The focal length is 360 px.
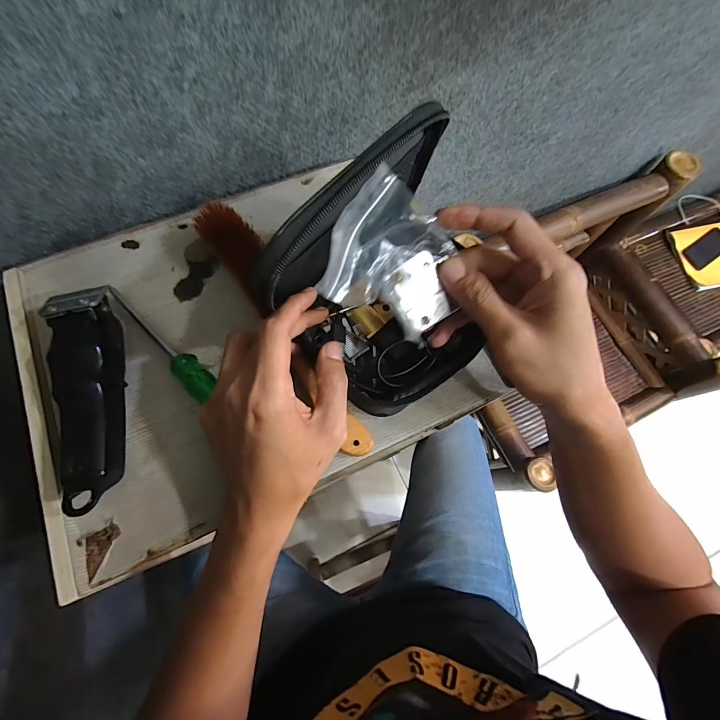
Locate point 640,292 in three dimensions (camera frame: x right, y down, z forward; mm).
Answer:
(748, -180, 949)

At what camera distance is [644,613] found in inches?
12.81

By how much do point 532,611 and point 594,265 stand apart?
1044 millimetres

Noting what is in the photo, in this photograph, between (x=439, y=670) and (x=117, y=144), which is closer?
(x=117, y=144)

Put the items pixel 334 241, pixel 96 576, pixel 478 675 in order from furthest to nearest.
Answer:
1. pixel 478 675
2. pixel 96 576
3. pixel 334 241

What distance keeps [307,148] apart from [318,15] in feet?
0.401

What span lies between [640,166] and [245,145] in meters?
0.873

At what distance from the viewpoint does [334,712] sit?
33.2 centimetres

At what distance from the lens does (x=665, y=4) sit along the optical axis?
0.448 m

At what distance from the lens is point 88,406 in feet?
0.905

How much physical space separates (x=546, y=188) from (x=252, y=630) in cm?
84.7

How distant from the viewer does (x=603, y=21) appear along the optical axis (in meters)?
0.430

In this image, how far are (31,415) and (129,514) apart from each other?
116mm

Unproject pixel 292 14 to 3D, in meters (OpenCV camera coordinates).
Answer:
(-0.056, -0.286, 0.294)

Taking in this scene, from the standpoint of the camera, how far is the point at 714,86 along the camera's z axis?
654 mm

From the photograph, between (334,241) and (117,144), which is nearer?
(334,241)

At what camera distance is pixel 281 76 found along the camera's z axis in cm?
33.1

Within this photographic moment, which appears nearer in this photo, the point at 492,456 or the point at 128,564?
the point at 128,564

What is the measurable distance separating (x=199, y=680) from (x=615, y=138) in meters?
0.964

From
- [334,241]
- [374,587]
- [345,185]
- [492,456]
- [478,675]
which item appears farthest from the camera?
[492,456]

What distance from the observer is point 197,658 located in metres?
0.251

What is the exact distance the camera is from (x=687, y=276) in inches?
40.87

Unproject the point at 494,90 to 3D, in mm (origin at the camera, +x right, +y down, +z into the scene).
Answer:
(172, -343, 453)
